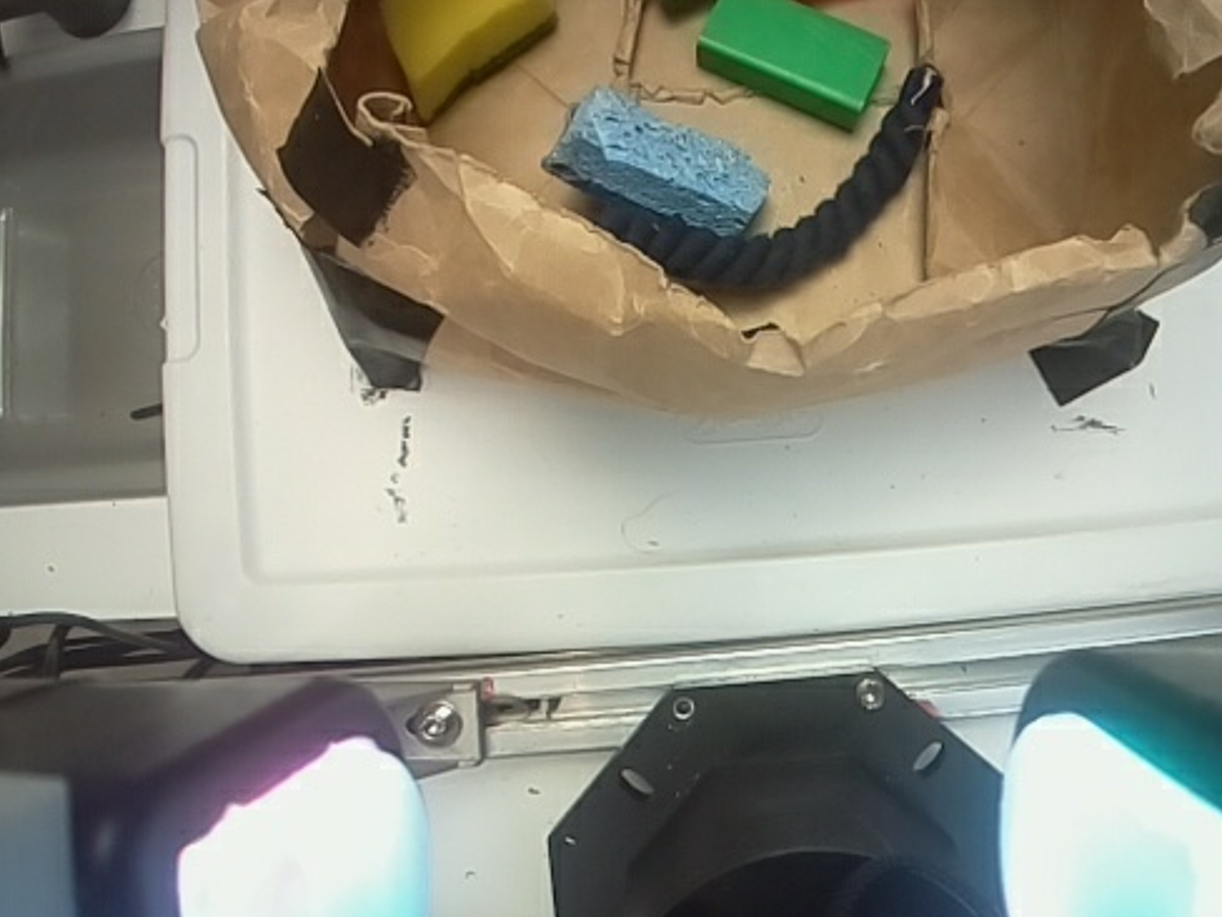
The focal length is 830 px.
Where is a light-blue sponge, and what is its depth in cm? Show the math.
Pixel: (657, 166)
Opposite edges: (567, 127), (754, 212)
Apparent size = √((754 − 567)² + (212 − 127)²) = 205 px
True size ≈ 6.4 cm
Distance from the camera = focal length × true size ÷ apparent size = 830 × 6.4 ÷ 205 = 25.9 cm
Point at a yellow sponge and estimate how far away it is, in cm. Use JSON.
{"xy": [467, 1], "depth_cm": 26.4}
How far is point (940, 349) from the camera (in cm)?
17.2
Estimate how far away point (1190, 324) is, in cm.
28.1
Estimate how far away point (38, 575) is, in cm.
28.9
